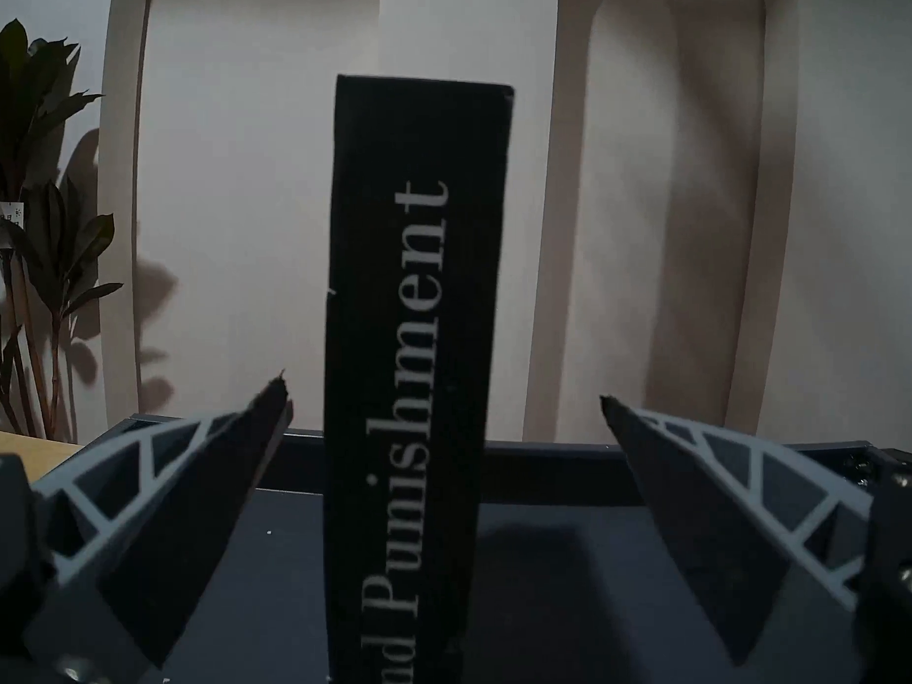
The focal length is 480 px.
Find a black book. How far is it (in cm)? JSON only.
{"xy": [419, 147], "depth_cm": 10.5}
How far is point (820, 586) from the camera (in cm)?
5.3
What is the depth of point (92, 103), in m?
1.245
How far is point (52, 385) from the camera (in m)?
1.275
